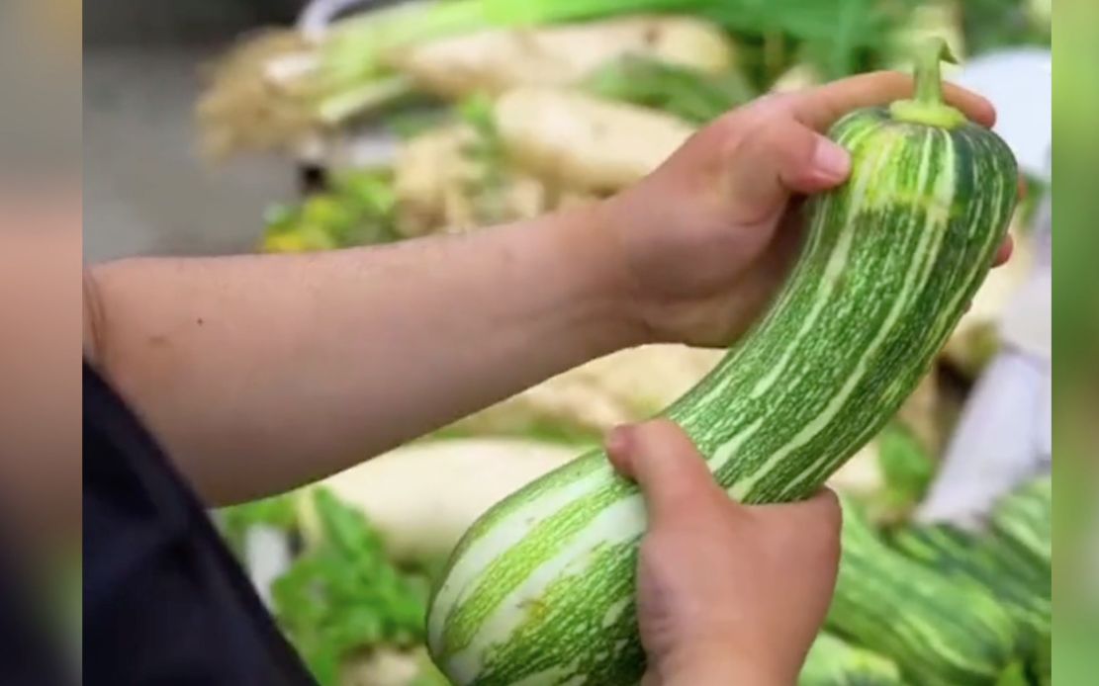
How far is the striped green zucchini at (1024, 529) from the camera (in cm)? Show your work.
Opposite edges: (1044, 473), (1045, 571)
Actual size ≈ 7.2 cm
Size in pixels = √((1045 - 1044)² + (571 - 473)²) = 98 px
Focal length ≈ 1430 px
Depth = focal length · actual size / size in pixels = 1430 · 7.2 / 98 = 105.1 cm
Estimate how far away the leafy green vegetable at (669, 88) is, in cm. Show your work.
Opposite edges: (593, 74), (743, 102)
Actual size ≈ 13.6 cm
Size in pixels = √((743 - 593)² + (102 - 74)²) = 153 px
Depth = focal length · actual size / size in pixels = 1430 · 13.6 / 153 = 127.1 cm
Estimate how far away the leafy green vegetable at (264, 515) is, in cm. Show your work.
Opposite edges: (215, 516), (297, 517)
Actual size ≈ 6.3 cm
Size in pixels = √((297 - 215)² + (517 - 516)²) = 82 px
Depth = focal length · actual size / size in pixels = 1430 · 6.3 / 82 = 109.9 cm
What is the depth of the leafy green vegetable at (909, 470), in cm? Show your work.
Opposite edges: (902, 423), (903, 507)
Actual size ≈ 6.5 cm
Size in pixels = √((903 - 902)² + (507 - 423)²) = 84 px
Depth = focal length · actual size / size in pixels = 1430 · 6.5 / 84 = 110.7 cm
